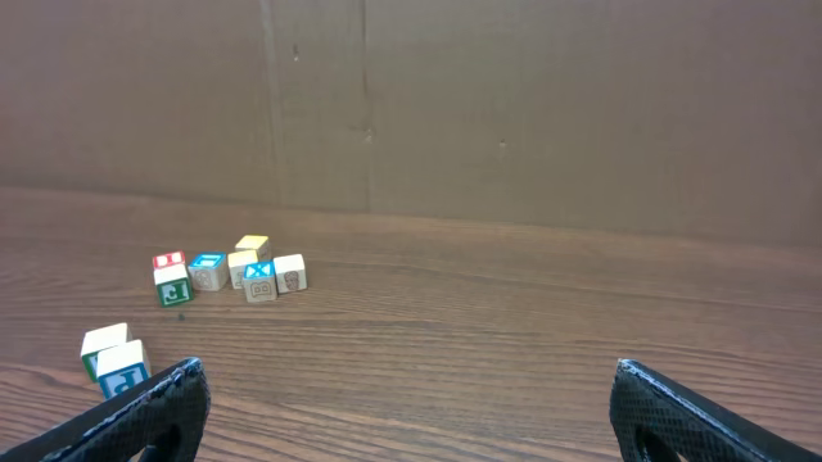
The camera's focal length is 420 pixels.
Q1. How far is it, along the gripper's heading, from the fingertips to the whitish block @ (289, 265)? Measure in centimetres. Leave out the unit.
A1. 31.7

Q2. The gripper needs to line up with the whitish block @ (289, 265); what side-to-side move does that take? Measure in centimetres.
A2. left 12.8

